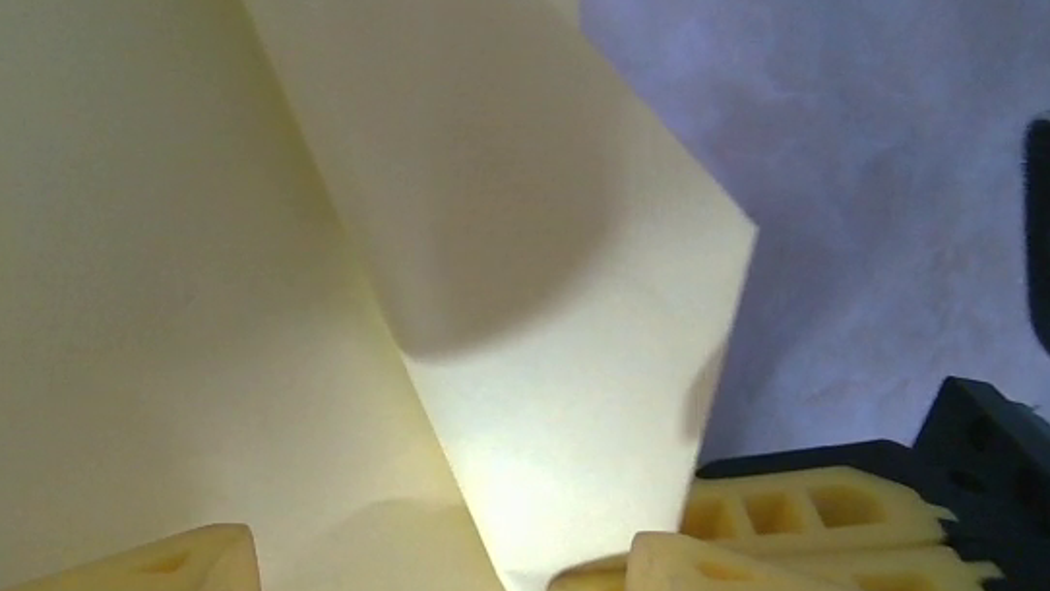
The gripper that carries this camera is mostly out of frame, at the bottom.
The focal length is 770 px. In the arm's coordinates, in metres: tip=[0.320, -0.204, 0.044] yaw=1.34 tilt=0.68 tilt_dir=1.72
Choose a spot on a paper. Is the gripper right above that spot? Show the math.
Paper: at (167, 359)
Going straight down, the gripper lands at: (353, 499)
Error right in the image ≈ -0.023 m
Error up in the image ≈ 0.024 m
Image right, in the arm's axes = (cos(yaw), sin(yaw)) = (cos(1.34), sin(1.34)) = (0.229, 0.973)
Image up, in the arm's axes = (-sin(yaw), cos(yaw)) = (-0.973, 0.229)
Move = error right * image right + error up * image up = -0.023 * (0.229, 0.973) + 0.024 * (-0.973, 0.229) = (-0.029, -0.017) m
Goal = tip + move = (0.320, -0.204) + (-0.029, -0.017) = (0.291, -0.221) m
Length of the move = sqrt((-0.029)^2 + (-0.017)^2) = 0.034 m
Lined up (within 0.02 m)? 0.034 >= 0.02, so no
